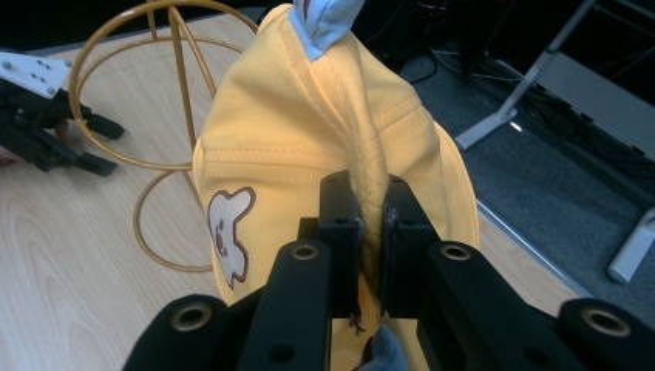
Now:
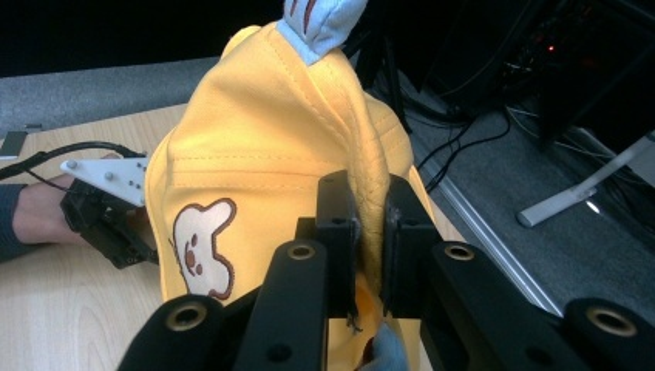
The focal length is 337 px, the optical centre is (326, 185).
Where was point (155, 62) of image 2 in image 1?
[68, 44]
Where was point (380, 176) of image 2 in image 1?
moved
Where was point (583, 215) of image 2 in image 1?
[508, 134]
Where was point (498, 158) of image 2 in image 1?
[428, 96]
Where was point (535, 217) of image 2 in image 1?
[467, 141]
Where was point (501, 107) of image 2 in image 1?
[426, 50]
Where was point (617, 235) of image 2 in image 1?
[537, 147]
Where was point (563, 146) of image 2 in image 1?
[484, 77]
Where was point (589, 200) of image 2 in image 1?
[512, 121]
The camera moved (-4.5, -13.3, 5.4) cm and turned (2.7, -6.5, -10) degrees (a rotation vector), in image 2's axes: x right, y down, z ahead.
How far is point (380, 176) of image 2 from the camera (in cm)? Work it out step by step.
Same point in image 1: it moved, so can't triangulate
Depth by eye ≈ 9.3 cm
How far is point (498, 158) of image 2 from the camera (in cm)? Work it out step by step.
Same point in image 1: (428, 96)
Lens distortion: small
Corrected for the turn = (428, 96) rotated by (-2.7, 6.5, 10) degrees = (483, 132)
Shift in y = 132 − 158 = -26 px
Pixels from centre = 132 − 185 = -53 px
Depth = (focal length × move down − pixels from centre × move ahead) / shift = (337 × (-13.3) − (-53) × 5.4) / (-26) = (-4482.1 − (-286.2)) / (-26) = -4195.9 / (-26) = 161.4 cm
